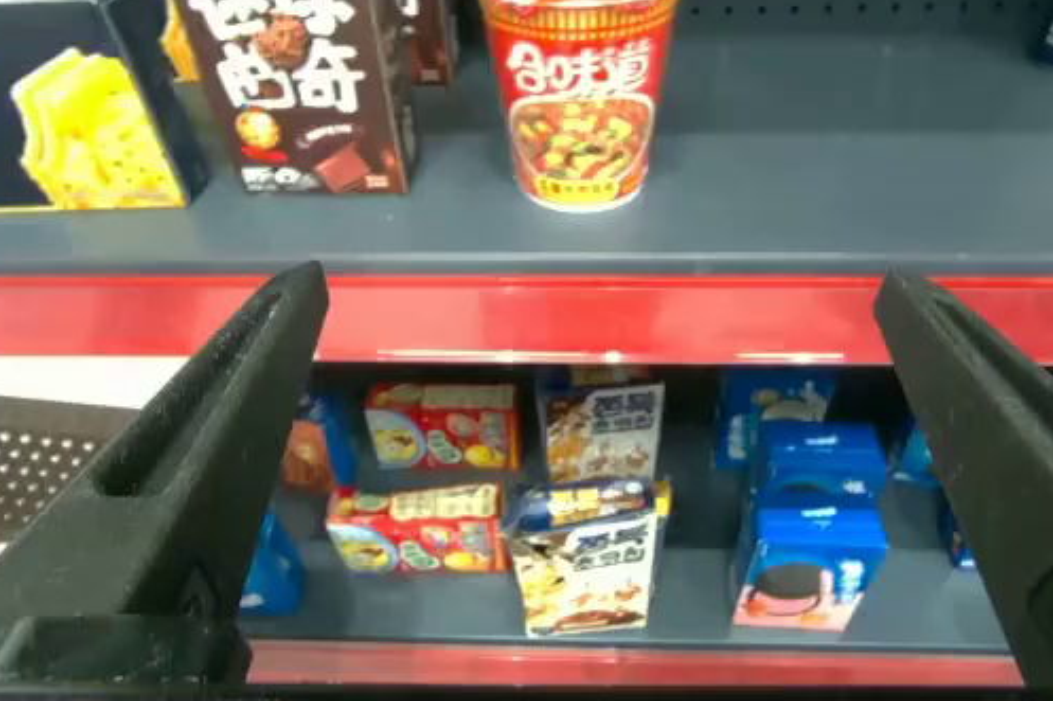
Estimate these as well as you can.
What distance separates the noodle cup seen at (577,1) from the camera, in metres?
0.266 m, roughly.
So how long's the orange box seen at (441,426), in metres?
Somewhere around 0.142 m.
Work out how far the orange box seen at (441,426) is from the camera's viewpoint. (in metres)
Roughly 0.660 m.
